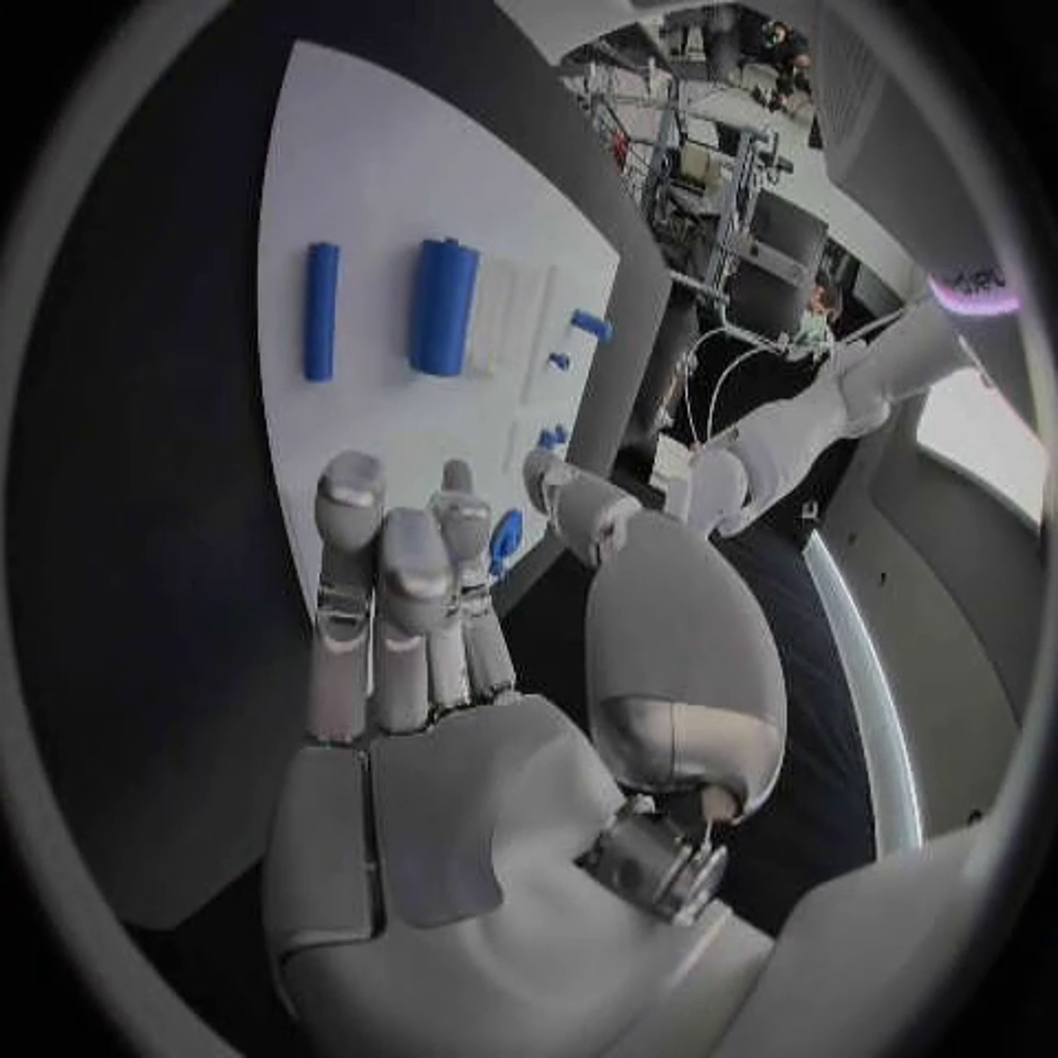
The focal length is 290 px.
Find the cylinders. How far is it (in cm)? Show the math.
Position in the image: (441, 305)
Edge pixels: (433, 373), (451, 240)
Apparent size = √((451 − 433)² + (373 − 240)²) = 134 px
Actual size ≈ 5.7 cm
Distance from the camera = focal length × actual size / apparent size = 290 × 5.7 / 134 = 12.3 cm
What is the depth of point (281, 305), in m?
0.086
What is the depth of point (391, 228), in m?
0.108
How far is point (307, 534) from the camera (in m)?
0.146
